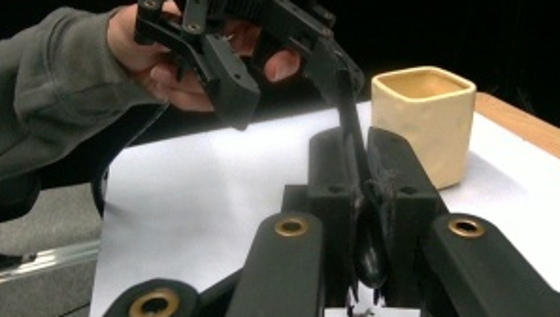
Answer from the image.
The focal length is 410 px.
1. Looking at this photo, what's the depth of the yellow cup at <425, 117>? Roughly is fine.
36 centimetres
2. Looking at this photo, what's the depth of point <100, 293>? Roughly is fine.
35 centimetres
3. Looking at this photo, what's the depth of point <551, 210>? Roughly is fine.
37 centimetres
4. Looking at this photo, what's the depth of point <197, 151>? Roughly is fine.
55 centimetres
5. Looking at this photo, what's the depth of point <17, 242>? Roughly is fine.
158 centimetres
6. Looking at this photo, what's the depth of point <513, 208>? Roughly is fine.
38 centimetres
